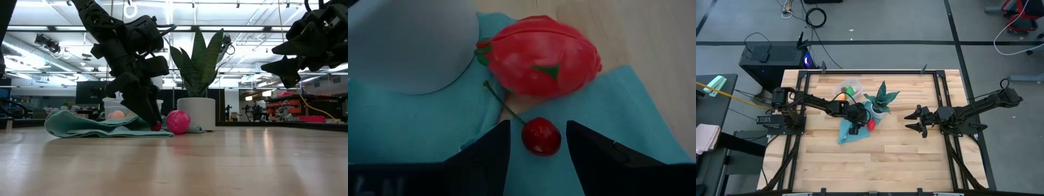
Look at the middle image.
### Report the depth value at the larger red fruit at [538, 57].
Maybe 3.5 in.

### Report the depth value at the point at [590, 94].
Maybe 5.0 in.

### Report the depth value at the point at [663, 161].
Maybe 4.4 in.

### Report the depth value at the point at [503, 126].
Maybe 3.7 in.

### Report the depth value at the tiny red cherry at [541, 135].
Maybe 4.0 in.

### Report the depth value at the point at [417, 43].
Maybe 3.4 in.

